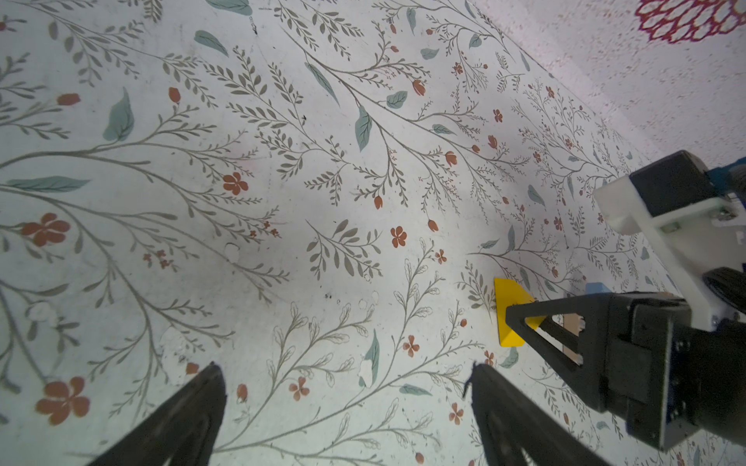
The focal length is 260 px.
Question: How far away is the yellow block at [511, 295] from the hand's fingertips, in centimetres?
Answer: Around 22.2 cm

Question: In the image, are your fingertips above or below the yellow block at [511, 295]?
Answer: Below

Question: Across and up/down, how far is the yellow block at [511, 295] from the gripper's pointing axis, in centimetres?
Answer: 15.7 cm right and 7.8 cm down

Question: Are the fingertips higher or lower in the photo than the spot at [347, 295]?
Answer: Lower

